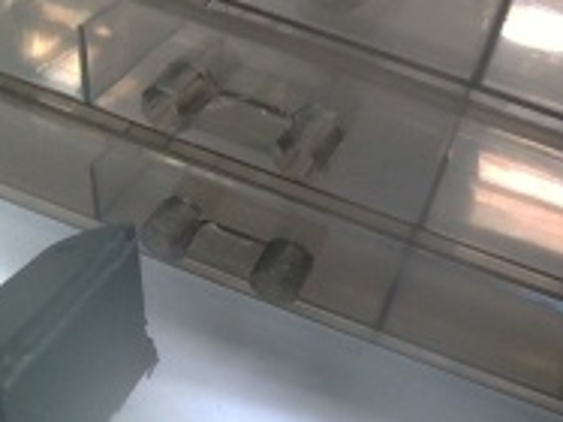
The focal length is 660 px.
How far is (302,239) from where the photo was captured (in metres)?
0.14

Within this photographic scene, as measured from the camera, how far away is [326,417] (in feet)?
0.44

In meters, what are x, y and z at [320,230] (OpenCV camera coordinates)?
(0.008, 0.004, 0.133)

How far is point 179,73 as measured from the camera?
0.387 ft

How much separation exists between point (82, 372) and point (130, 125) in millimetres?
66

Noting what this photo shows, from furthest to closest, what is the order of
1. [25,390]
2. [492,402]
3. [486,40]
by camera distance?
[492,402]
[486,40]
[25,390]

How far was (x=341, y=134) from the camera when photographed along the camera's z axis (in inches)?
4.54

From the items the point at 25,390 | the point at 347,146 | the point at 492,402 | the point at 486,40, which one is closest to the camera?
the point at 25,390

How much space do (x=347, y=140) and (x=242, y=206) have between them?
3.1cm

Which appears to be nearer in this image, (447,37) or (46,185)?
(447,37)

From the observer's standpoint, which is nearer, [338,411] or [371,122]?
[371,122]

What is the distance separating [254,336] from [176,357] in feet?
0.06

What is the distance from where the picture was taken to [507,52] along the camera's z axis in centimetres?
9.6

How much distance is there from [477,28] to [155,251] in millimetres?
86

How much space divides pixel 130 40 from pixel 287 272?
0.05 meters

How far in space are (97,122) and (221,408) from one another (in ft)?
0.21

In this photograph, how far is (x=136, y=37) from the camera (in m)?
0.12

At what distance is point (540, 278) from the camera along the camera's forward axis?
0.390 ft

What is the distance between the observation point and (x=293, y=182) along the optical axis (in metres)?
0.13

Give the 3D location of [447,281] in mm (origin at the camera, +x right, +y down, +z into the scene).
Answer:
(34, 14, 129)

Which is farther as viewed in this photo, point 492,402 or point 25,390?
point 492,402

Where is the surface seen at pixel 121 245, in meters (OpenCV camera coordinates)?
(-0.021, 0.005, 0.091)

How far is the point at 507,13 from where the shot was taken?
0.303 ft
